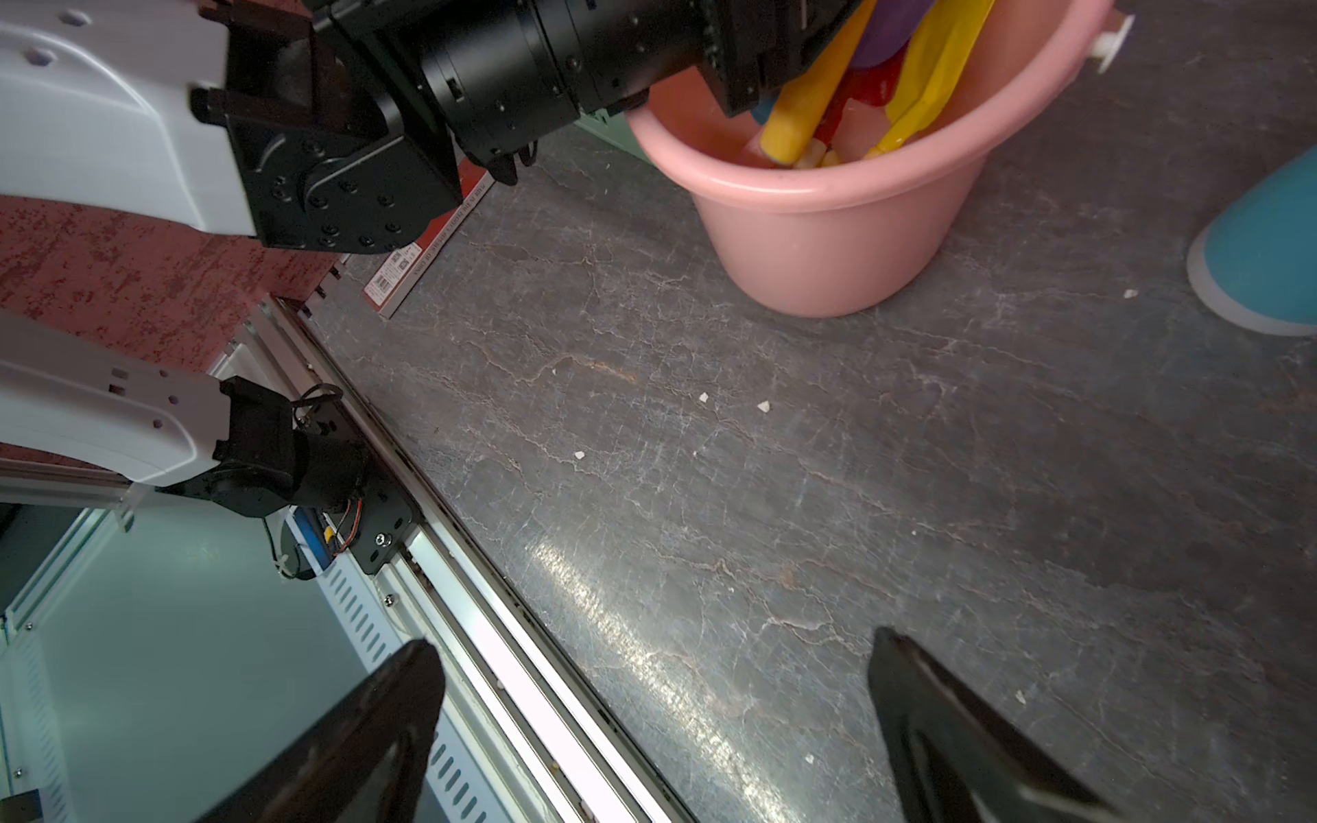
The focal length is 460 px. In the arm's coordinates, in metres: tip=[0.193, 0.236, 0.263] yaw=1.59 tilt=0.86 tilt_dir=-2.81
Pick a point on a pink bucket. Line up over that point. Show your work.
Pink bucket: pixel (820, 238)
Going straight down, the gripper lands at: (771, 607)
Offset right in the image ≈ 0.051 m
Offset up in the image ≈ 0.170 m
Image right, in the arm's axes = (cos(yaw), sin(yaw)) = (cos(1.59), sin(1.59)) = (-0.019, 1.000)
Image up, in the arm's axes = (-sin(yaw), cos(yaw)) = (-1.000, -0.019)
Move = offset right × image right + offset up × image up = 0.051 × (-0.019, 1.000) + 0.170 × (-1.000, -0.019) = (-0.171, 0.048) m
Target = tip + move = (0.193, 0.236) + (-0.171, 0.048) = (0.022, 0.284) m
Distance to move = √((-0.171)² + 0.048²) = 0.178 m
Lined up before the move (within 0.02 m)? 0.178 ≥ 0.02, so no
